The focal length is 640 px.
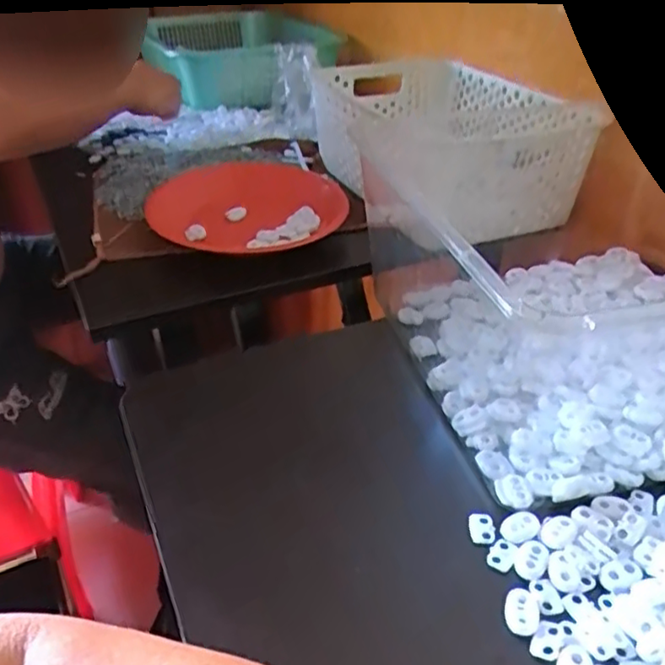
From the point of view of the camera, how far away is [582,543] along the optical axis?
33.3cm

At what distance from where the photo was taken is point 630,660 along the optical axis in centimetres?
28.6

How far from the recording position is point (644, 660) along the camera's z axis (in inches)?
11.22

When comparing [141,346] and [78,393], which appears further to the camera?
[78,393]

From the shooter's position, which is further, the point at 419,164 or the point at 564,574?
the point at 419,164

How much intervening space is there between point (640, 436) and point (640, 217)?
276 mm

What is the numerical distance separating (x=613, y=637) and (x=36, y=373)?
25.56 inches

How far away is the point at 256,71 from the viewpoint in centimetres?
103.3

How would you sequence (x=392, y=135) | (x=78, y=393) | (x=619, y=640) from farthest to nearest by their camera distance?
(x=392, y=135), (x=78, y=393), (x=619, y=640)

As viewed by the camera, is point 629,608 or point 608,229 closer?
point 629,608

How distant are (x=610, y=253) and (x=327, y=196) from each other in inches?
11.17

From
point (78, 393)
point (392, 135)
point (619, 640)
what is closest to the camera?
point (619, 640)

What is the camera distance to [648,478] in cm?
37.2

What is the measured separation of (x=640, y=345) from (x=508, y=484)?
16.6 cm

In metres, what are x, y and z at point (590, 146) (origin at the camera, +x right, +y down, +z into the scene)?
(0.257, -0.186, 0.637)

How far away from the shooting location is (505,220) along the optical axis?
0.62 metres

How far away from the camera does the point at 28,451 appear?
0.73 m

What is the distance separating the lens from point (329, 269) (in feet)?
1.95

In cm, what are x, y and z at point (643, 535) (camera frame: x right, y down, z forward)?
(16.4, 10.7, 33.7)

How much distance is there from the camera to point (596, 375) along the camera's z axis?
0.43 metres

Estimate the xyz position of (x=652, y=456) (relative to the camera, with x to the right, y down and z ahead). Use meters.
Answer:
(0.188, 0.073, 0.375)

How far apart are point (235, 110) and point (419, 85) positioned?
1.049 ft

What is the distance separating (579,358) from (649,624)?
7.43 inches
